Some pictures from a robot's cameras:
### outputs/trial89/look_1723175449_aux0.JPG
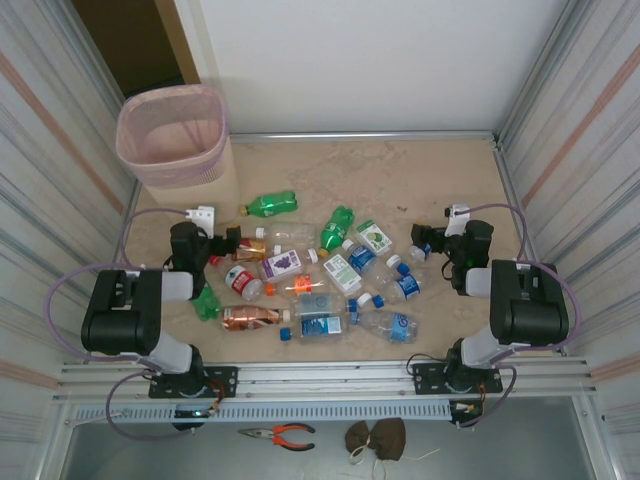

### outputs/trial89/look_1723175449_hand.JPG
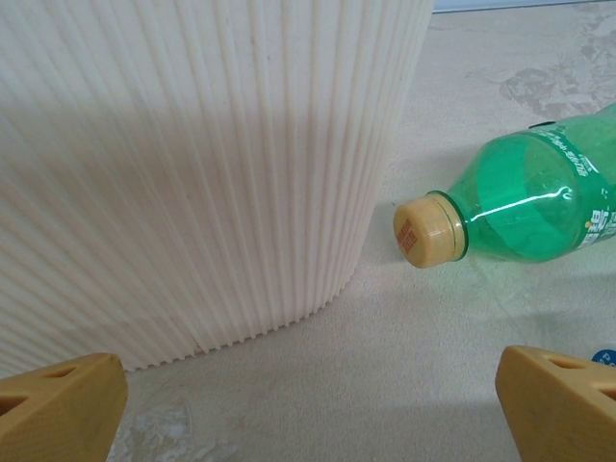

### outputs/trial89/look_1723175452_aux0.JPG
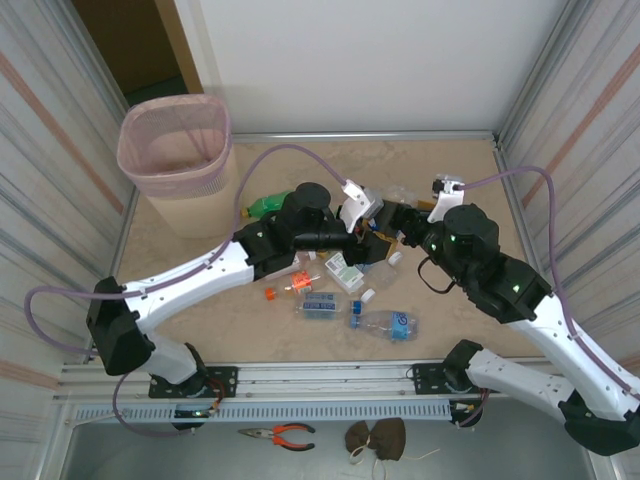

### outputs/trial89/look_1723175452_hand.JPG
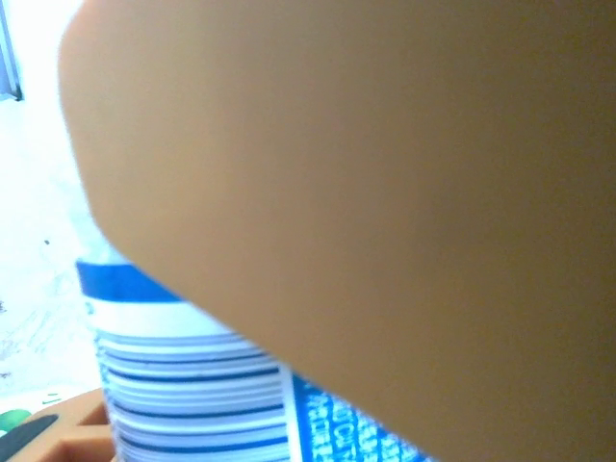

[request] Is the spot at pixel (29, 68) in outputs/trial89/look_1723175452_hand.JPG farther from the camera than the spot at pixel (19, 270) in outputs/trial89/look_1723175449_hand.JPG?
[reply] Yes
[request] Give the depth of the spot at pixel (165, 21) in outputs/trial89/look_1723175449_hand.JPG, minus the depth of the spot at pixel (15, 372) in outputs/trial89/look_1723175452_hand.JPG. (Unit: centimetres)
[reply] -28.0
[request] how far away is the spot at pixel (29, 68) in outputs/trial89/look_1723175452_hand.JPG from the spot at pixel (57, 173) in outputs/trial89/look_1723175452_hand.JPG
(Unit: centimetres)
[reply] 25.0
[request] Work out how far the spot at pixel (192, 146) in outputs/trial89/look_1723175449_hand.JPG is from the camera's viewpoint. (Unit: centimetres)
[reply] 7.9
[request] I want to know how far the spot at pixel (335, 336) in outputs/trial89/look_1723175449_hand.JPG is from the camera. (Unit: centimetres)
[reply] 17.0
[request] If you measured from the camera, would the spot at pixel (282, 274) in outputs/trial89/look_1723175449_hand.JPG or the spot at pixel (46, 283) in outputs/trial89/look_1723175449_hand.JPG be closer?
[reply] spot at pixel (46, 283) in outputs/trial89/look_1723175449_hand.JPG
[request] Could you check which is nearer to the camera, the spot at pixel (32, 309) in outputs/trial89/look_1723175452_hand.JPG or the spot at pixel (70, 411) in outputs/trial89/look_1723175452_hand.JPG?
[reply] spot at pixel (70, 411) in outputs/trial89/look_1723175452_hand.JPG
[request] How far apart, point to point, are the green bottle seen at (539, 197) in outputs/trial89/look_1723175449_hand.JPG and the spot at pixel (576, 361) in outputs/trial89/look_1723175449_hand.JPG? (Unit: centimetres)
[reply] 9.0
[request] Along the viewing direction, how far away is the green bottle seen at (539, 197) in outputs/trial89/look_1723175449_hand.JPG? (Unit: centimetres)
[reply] 15.1
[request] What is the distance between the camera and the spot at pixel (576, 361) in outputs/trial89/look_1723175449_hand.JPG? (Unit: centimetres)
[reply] 8.0
